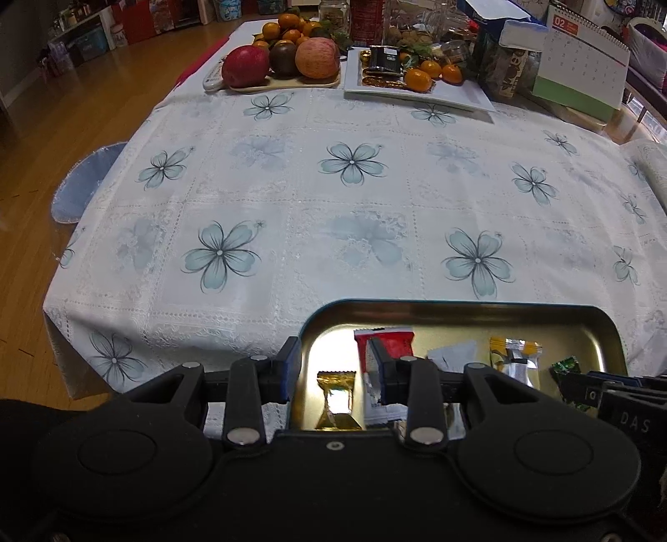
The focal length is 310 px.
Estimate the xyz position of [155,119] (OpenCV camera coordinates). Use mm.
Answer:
(-312, -264, 423)

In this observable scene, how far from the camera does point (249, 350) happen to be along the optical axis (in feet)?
0.808

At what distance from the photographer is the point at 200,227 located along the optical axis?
30.4 cm

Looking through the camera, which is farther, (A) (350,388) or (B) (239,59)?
(B) (239,59)

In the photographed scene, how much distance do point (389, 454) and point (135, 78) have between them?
198.1 cm

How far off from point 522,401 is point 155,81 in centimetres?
175.7

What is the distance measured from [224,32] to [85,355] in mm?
2146

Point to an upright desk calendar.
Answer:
(584, 63)

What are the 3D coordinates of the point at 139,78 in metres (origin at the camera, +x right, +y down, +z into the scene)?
(-1.093, -1.069, 1.210)

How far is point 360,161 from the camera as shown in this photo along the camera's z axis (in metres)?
0.356

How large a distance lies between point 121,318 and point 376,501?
0.299 m

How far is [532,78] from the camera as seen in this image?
0.421 metres

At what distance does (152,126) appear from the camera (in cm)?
41.1

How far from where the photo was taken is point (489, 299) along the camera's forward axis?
26.6cm

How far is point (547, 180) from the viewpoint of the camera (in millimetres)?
361

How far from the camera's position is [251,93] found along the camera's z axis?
0.446 meters

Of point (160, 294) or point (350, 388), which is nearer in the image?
point (350, 388)

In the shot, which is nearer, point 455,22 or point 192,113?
point 192,113
